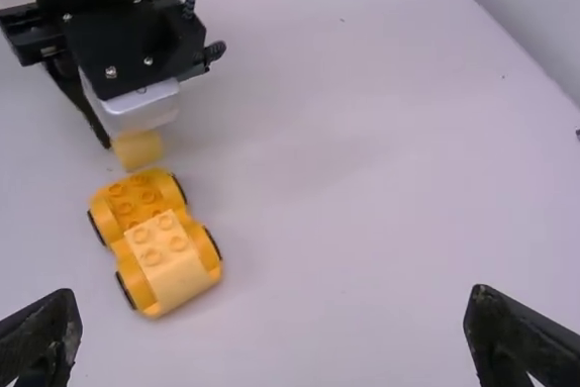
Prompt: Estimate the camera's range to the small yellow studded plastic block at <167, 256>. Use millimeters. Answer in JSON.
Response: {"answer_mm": 228}

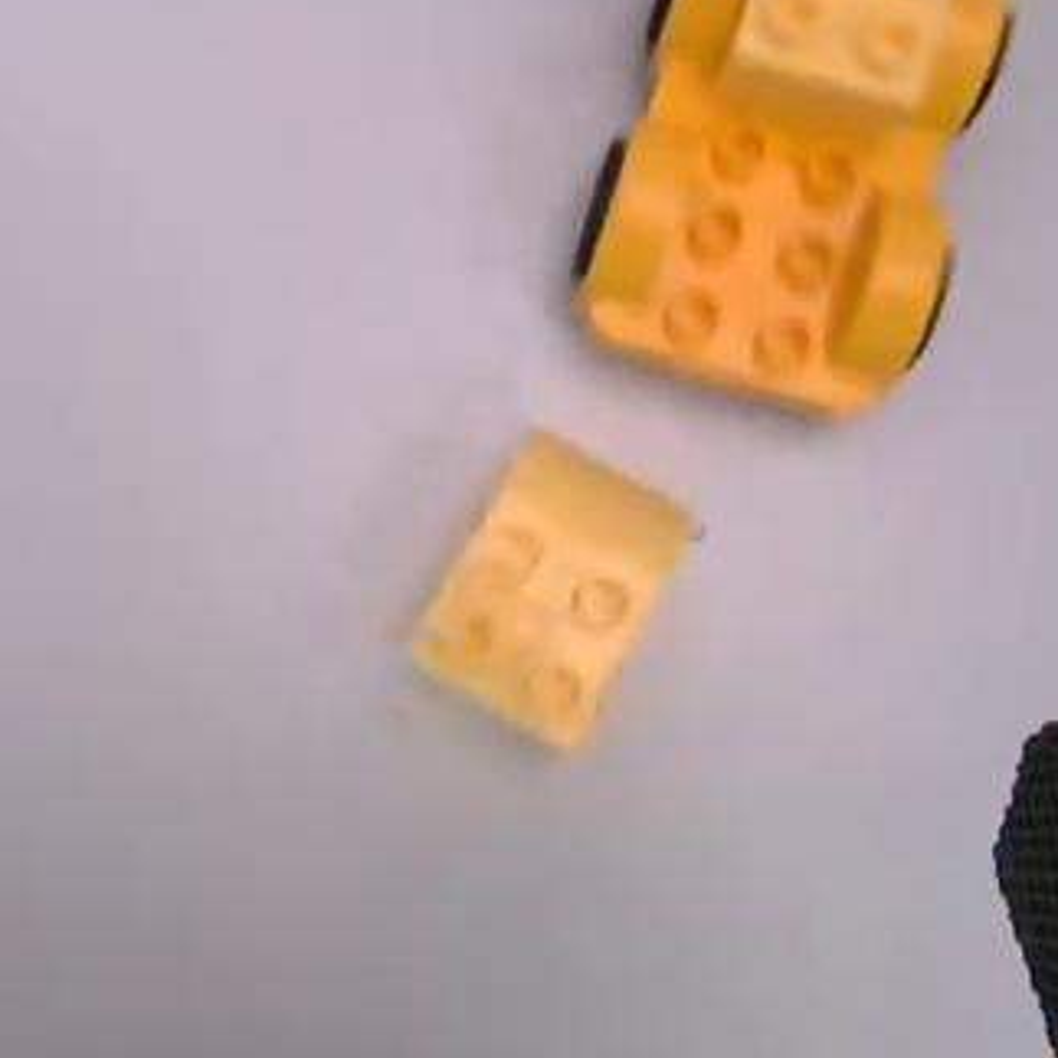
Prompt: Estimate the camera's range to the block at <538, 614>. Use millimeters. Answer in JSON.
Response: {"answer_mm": 206}

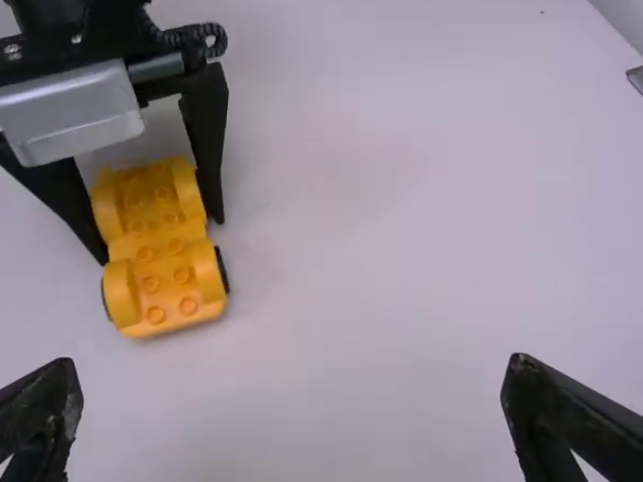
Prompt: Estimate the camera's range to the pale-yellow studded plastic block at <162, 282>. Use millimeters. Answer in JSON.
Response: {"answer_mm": 216}

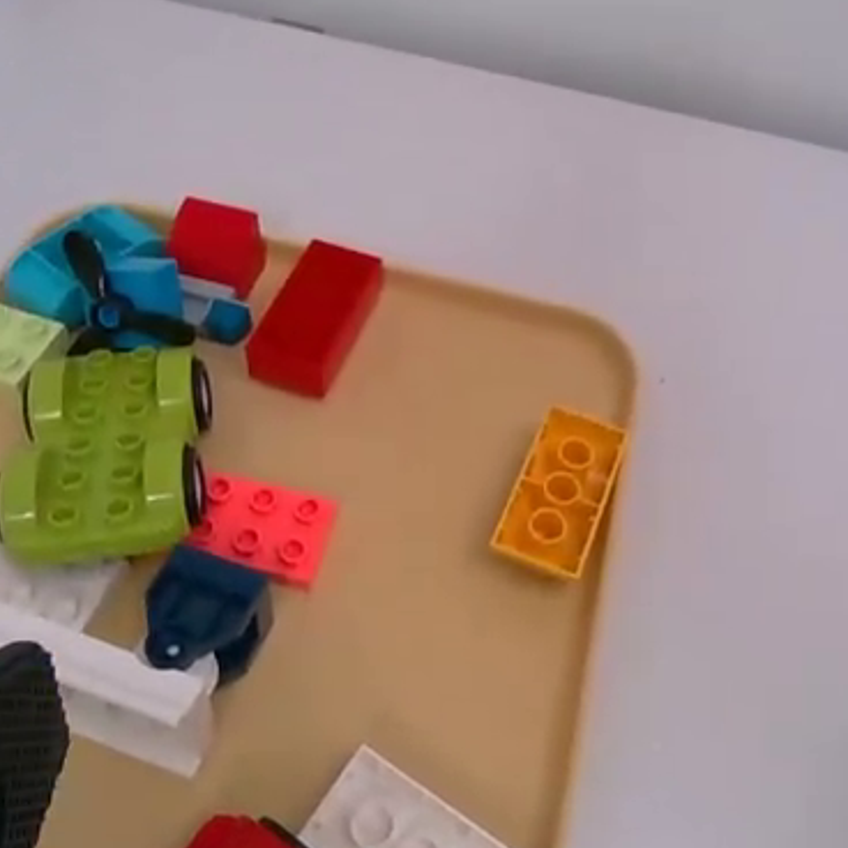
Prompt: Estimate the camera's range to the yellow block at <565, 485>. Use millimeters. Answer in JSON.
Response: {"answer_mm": 323}

